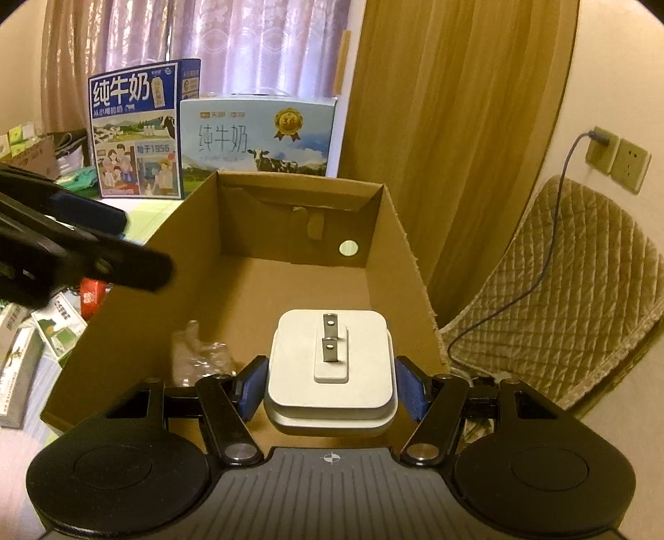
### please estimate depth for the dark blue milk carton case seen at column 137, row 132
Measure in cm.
It's roughly 45.1 cm from the lens.

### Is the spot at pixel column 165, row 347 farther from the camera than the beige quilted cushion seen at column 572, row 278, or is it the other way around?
The beige quilted cushion seen at column 572, row 278 sits farther back.

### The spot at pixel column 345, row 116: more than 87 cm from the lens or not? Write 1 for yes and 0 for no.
0

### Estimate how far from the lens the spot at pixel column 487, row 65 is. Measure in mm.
It's roughly 472 mm from the lens.

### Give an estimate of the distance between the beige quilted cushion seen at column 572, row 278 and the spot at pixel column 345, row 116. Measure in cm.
About 55.0 cm.

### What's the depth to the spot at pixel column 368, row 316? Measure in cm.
Roughly 14.4 cm from the viewpoint.

